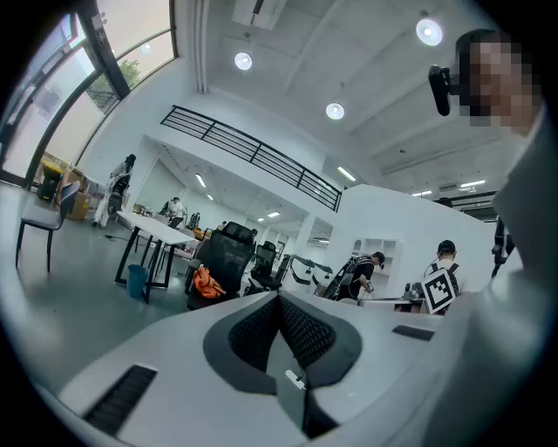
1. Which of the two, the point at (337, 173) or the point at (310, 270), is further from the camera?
The point at (337, 173).
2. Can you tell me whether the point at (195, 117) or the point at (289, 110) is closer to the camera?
The point at (195, 117).
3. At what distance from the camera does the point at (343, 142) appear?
Approximately 4.38 m.
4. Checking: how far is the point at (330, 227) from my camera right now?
Approximately 4.17 m.
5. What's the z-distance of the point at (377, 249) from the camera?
Approximately 2.21 m.
